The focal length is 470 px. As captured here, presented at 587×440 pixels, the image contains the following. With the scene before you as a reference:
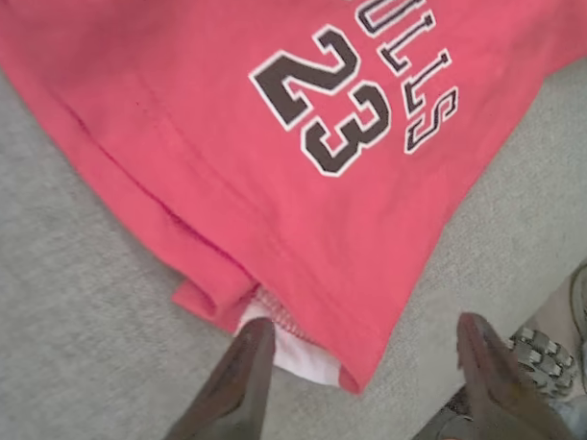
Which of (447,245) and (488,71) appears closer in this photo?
(488,71)

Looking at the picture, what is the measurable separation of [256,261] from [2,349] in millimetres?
58

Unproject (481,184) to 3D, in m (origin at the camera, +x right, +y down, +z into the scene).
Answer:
(0.078, -0.015, 0.190)

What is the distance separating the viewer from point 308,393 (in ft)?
0.49

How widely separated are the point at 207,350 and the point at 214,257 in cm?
2.9

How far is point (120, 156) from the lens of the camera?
4.57 inches

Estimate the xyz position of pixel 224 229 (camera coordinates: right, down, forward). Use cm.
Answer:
(-1.7, 0.3, 12.1)

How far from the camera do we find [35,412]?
10.9cm

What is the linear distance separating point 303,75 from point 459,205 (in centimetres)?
8.6

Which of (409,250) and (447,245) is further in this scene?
(447,245)

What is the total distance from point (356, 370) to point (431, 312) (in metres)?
0.06

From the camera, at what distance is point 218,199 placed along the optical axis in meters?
0.12

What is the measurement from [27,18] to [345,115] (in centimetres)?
7.7

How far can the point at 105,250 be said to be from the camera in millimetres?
117

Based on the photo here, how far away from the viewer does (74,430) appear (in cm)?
11.3

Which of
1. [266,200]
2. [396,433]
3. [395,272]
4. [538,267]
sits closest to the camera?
[266,200]

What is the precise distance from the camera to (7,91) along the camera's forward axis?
0.11 m

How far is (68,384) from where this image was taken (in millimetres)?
113

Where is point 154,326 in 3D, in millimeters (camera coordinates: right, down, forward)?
(-35, 27, 123)

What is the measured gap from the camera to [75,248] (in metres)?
0.11

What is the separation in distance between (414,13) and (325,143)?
0.05 meters

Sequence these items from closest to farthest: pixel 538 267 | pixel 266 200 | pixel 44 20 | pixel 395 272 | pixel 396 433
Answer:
1. pixel 44 20
2. pixel 266 200
3. pixel 395 272
4. pixel 396 433
5. pixel 538 267
